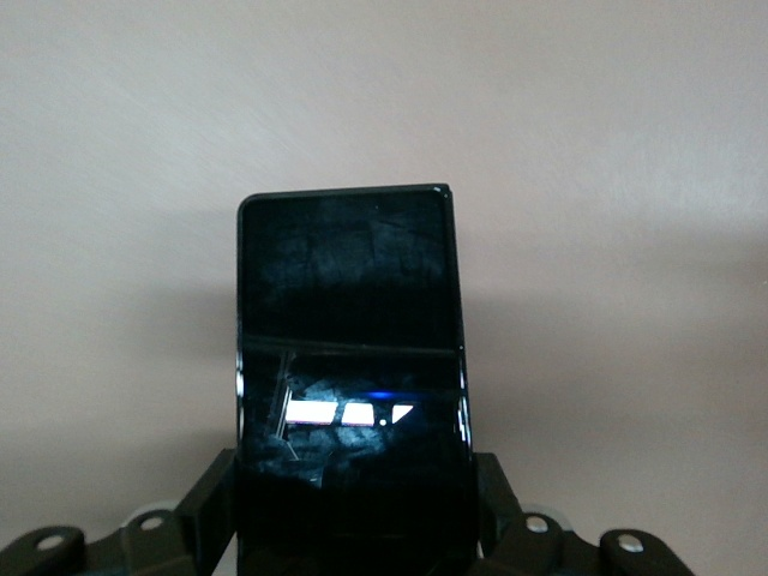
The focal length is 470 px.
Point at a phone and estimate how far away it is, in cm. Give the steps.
Position in the image: (358, 479)
Edge pixels: (238, 379), (466, 379)
Size in the image = 466 - 238 = 228 px
True size ≈ 6.5 cm
Depth = focal length × true size / size in the image = 470 × 6.5 / 228 = 13.4 cm
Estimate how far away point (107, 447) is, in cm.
19.7
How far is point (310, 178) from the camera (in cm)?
19.7
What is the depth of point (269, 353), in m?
0.134
